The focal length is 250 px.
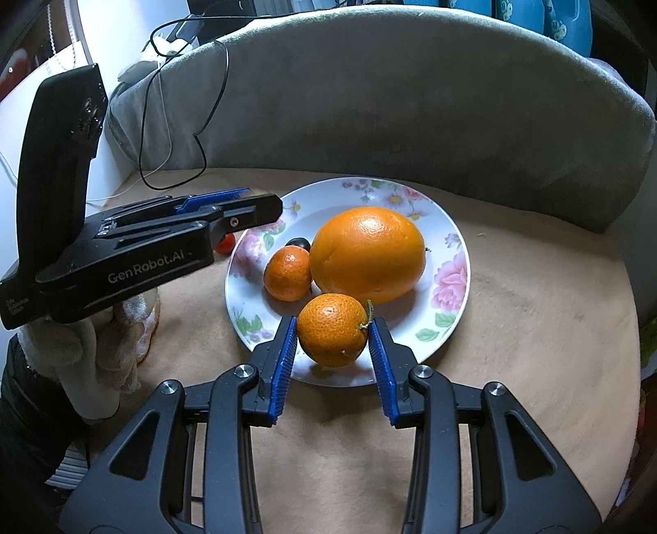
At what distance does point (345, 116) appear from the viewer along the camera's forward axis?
220mm

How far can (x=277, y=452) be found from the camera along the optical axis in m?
0.12

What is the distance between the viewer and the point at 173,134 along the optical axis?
1.029ft

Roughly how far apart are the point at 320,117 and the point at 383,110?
0.218 ft

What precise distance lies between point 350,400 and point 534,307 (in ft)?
0.52

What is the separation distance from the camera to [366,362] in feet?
0.45

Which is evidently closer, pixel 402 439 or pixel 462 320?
pixel 402 439

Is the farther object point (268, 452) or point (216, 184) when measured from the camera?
point (216, 184)

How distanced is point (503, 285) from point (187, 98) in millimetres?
413

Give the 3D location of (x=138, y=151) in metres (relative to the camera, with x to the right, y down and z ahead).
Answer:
(-0.387, -0.217, 0.365)

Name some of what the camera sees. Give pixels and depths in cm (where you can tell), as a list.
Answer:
- red cherry tomato (225, 244)
- small mandarin (287, 274): 16.5 cm
- dark grape (297, 242)
- flowered white plate (452, 246): 16.7 cm

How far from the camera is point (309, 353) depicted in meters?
0.11

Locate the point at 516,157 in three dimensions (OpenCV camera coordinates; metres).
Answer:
(0.173, -0.095, 0.174)

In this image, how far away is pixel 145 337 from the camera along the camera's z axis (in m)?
0.18

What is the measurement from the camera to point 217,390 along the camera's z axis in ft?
0.21

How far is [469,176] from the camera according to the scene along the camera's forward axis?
217 mm

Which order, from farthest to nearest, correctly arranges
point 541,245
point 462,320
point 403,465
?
point 541,245 > point 462,320 > point 403,465
